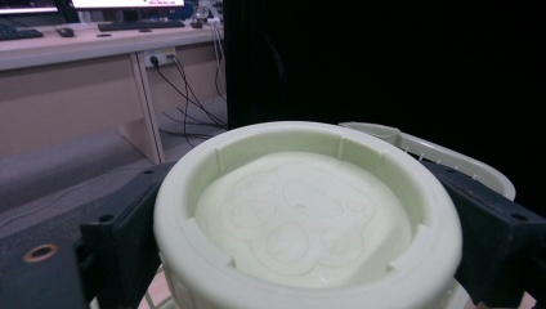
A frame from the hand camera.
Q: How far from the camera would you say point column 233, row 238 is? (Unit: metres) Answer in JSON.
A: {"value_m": 0.08}
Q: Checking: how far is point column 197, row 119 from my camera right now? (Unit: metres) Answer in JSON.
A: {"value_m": 2.01}
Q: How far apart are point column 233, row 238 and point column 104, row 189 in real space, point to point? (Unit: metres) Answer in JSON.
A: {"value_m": 1.57}
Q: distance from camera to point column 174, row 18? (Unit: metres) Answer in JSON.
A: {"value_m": 1.54}
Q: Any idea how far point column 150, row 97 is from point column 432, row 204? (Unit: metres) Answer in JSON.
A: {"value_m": 1.49}
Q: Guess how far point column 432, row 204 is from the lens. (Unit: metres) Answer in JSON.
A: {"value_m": 0.07}
